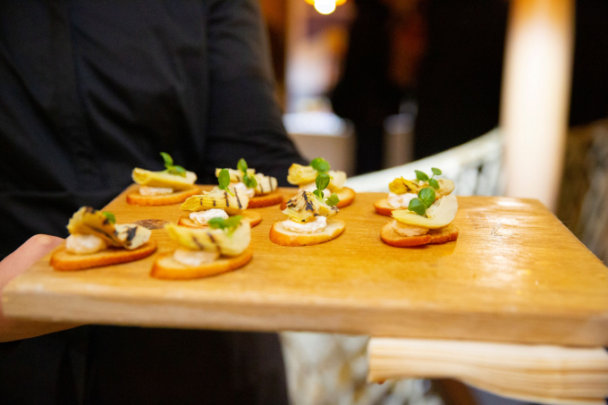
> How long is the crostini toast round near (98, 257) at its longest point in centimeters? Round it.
6 cm
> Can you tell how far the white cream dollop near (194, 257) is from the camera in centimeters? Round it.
34 cm
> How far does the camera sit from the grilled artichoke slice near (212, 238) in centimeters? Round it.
34 cm
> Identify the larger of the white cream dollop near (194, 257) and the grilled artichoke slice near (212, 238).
The grilled artichoke slice
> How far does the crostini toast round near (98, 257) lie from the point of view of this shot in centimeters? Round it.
34 cm
